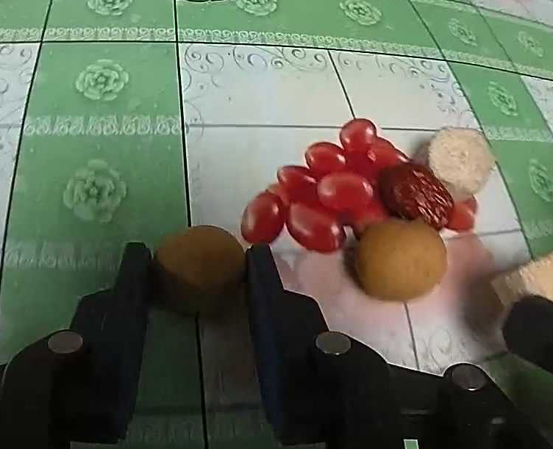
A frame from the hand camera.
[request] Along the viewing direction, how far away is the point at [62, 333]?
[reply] 8.0 cm, roughly.
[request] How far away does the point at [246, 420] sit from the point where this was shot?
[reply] It's 11.9 cm away.
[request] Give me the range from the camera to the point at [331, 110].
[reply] Somewhere near 17.7 cm.
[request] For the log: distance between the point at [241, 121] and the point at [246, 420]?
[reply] The distance is about 10.3 cm.
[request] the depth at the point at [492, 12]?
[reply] The depth is 26.2 cm.
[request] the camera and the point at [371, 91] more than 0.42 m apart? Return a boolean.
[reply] False
